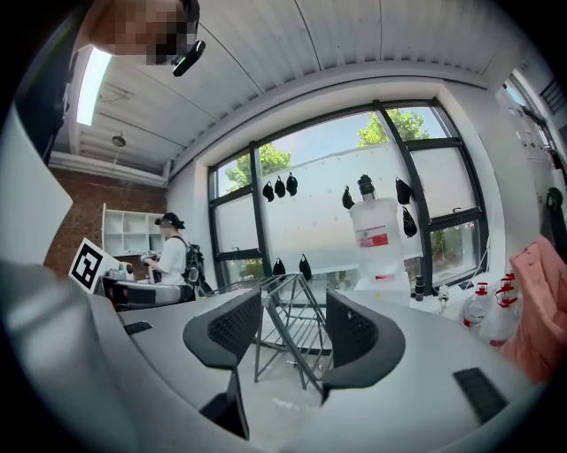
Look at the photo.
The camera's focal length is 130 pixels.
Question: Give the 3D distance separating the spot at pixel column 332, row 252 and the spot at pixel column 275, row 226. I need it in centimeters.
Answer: about 71.0 cm

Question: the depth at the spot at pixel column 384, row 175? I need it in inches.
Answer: about 44.9 in

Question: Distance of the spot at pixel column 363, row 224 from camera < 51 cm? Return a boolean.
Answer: false

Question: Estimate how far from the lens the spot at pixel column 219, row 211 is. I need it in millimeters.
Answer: about 1882 mm

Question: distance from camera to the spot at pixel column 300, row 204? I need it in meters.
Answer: about 1.458 m

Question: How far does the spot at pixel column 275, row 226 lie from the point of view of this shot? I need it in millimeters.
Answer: about 1568 mm

